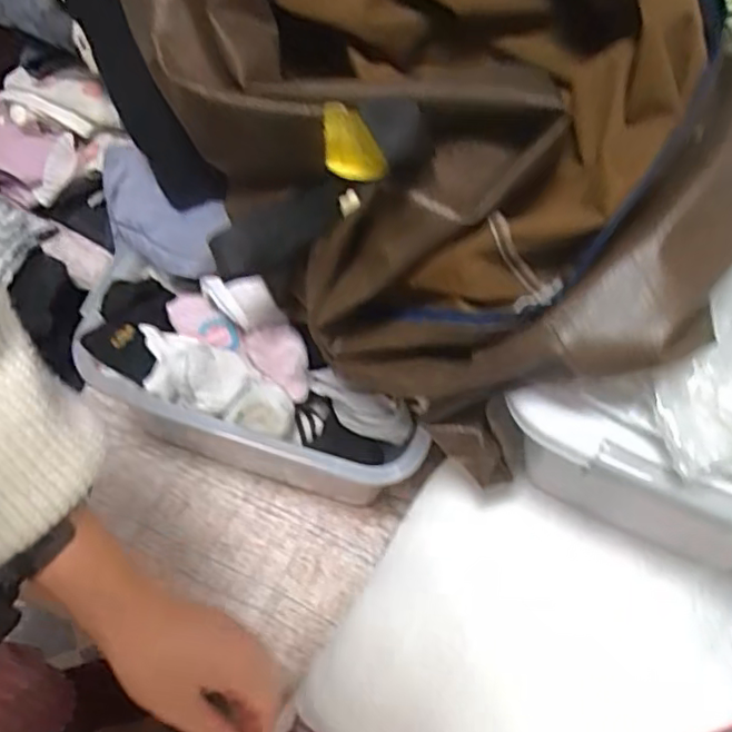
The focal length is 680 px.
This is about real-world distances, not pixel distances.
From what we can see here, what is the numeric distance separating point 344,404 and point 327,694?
0.814 feet

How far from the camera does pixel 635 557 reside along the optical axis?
1.768 feet

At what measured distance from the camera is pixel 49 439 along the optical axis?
34.8 centimetres

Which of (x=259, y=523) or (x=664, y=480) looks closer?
(x=664, y=480)

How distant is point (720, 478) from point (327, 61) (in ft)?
1.241

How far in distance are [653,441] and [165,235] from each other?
41.6 cm

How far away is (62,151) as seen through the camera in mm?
805

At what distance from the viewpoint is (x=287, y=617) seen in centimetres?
63.0

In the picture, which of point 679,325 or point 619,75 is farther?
point 619,75

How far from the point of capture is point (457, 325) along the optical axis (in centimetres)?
44.3

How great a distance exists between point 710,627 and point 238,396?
43.0cm

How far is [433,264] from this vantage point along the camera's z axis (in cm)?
42.9

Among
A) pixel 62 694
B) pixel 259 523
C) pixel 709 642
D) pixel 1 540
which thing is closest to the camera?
pixel 1 540

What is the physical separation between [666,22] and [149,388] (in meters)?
0.449

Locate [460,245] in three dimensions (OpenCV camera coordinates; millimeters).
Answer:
(56, -69, 417)

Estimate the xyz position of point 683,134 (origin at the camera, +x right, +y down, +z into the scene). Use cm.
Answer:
(18.2, -12.9, 40.6)

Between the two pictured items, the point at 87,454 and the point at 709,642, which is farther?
the point at 709,642

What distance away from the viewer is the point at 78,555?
36.0cm

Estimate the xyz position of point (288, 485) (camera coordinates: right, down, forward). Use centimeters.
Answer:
(-8.2, 13.1, 70.9)

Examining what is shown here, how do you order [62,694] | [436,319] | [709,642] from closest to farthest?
[436,319], [709,642], [62,694]

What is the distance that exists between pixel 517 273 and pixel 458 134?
0.090m

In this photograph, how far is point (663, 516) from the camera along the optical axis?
52.8 centimetres

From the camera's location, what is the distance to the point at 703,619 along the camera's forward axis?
51.7cm
